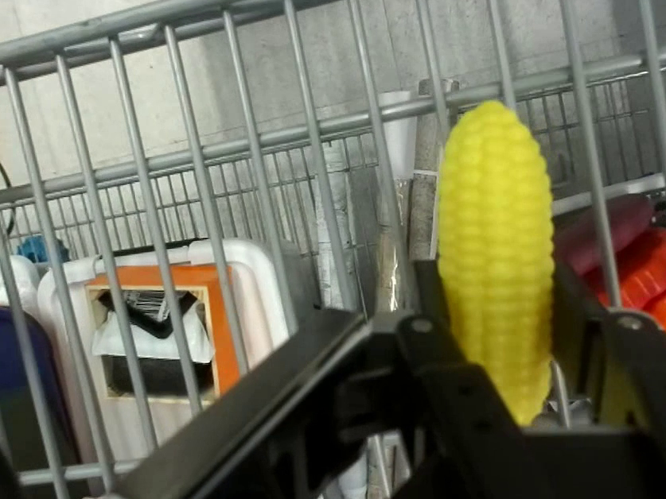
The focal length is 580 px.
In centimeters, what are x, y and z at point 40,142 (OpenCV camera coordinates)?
(-50.0, -18.5, 106.3)

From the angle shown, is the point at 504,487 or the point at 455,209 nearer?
the point at 504,487

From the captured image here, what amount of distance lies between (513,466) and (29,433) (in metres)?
0.690

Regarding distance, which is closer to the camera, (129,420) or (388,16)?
(129,420)

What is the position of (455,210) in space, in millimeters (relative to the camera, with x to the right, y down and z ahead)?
(32, -10, 150)

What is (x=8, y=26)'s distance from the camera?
1037 millimetres

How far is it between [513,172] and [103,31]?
0.137 metres

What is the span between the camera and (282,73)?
93.1 cm

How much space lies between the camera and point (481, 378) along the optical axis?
3.83 inches

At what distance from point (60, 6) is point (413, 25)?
58.0 cm

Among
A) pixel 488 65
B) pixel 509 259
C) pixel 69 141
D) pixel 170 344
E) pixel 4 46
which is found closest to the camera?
pixel 509 259

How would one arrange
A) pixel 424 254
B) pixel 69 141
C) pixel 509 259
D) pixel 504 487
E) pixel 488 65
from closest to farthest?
pixel 504 487
pixel 509 259
pixel 424 254
pixel 488 65
pixel 69 141

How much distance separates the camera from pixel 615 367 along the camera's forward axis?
0.356 feet

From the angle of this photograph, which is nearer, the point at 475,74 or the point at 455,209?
the point at 455,209

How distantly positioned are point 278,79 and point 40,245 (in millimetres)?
510

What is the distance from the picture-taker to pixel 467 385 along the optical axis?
95mm

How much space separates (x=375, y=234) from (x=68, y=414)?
0.413m

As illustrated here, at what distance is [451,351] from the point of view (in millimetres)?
112

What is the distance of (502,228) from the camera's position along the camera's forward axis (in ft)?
0.472

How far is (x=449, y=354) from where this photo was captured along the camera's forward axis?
4.30 inches

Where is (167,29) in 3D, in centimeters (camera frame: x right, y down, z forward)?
(-5.5, -7.4, 20.1)

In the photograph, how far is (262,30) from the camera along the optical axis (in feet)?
3.038
